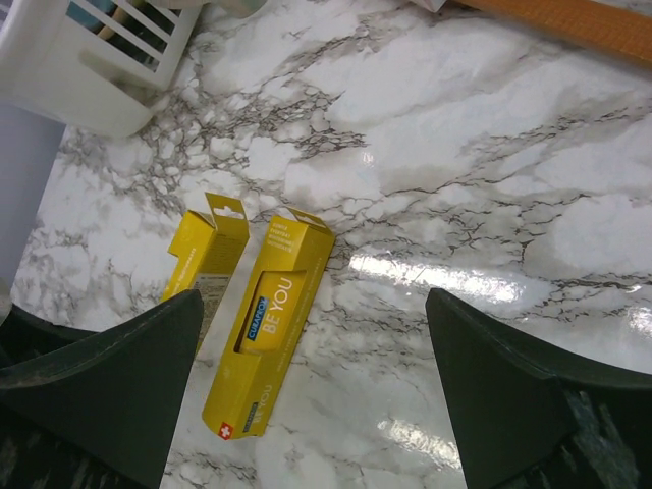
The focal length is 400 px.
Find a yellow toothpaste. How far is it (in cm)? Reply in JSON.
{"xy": [279, 287], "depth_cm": 29.1}
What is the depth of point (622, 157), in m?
0.214
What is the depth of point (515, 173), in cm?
24.2
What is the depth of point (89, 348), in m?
0.092
